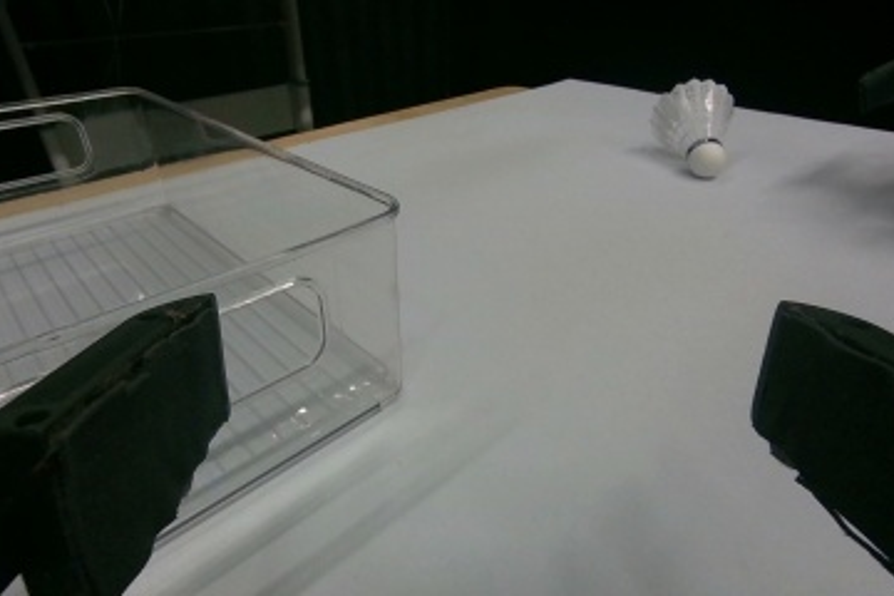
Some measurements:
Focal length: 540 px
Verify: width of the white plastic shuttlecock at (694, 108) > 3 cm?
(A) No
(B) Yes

(B)

